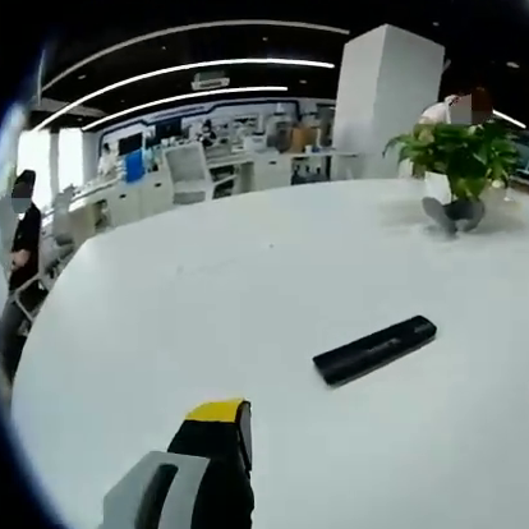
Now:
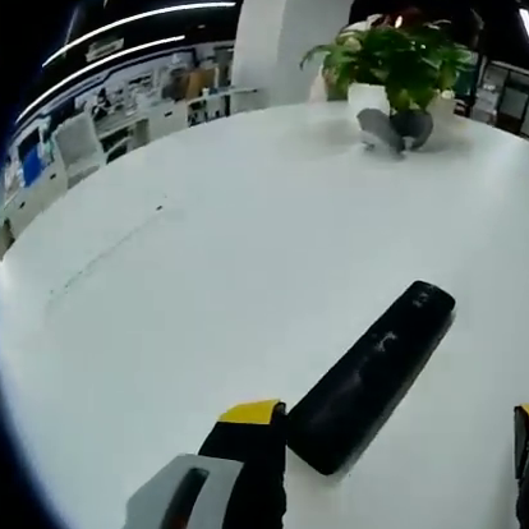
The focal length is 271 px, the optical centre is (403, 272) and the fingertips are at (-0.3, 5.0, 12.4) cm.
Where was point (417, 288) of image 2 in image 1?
[416, 319]
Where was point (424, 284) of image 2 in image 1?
[422, 318]
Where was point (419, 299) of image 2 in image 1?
[418, 327]
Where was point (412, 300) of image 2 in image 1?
[413, 327]
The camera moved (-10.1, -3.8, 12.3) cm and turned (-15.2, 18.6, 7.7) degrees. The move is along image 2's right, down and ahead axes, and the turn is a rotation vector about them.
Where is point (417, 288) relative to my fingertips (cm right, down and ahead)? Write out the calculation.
Same point in image 1: (416, 319)
Lens distortion: small
Without the rotation = (416, 319) rotated by (15.2, -18.6, -7.7) degrees = (328, 250)
Parallax in x = 328 - 417 = -89 px
Pixels from centre = 328 - 403 = -75 px
Depth = (focal length * move right - pixels from centre * move ahead) / parallax = (271 * (-10.1) - (-75) * 12.3) / (-89) = (-2737.1 - (-922.5)) / (-89) = -1814.6 / (-89) = 20.4 cm
Right of the camera = (x - centre x) * depth / focal length = (417 - 403) * 20.4 / 271 = 1.1 cm
Down from the camera = (y - centre y) * depth / focal length = (288 - 272) * 20.4 / 271 = 1.2 cm
From the fingertips = (right, down, depth) - fingertips = (1.1, 1.2, 20.4) - (-0.3, 5.0, 12.4) = (1.4, -3.8, 8.0) cm
Between the fingers? no
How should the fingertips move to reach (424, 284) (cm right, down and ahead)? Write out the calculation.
Same point in image 1: (422, 318)
Lens distortion: small
Without the rotation = (422, 318) rotated by (15.2, -18.6, -7.7) degrees = (334, 249)
Parallax in x = 334 - 424 = -90 px
Pixels from centre = 334 - 403 = -69 px
Depth = (focal length * move right - pixels from centre * move ahead) / parallax = (271 * (-10.1) - (-69) * 12.3) / (-90) = (-2737.1 - (-848.7)) / (-90) = -1888.4 / (-90) = 21.0 cm
Right of the camera = (x - centre x) * depth / focal length = (424 - 403) * 21.0 / 271 = 1.6 cm
Down from the camera = (y - centre y) * depth / focal length = (284 - 272) * 21.0 / 271 = 0.9 cm
From the fingertips = (right, down, depth) - fingertips = (1.6, 0.9, 21.0) - (-0.3, 5.0, 12.4) = (1.9, -4.1, 8.6) cm
Between the fingers? no
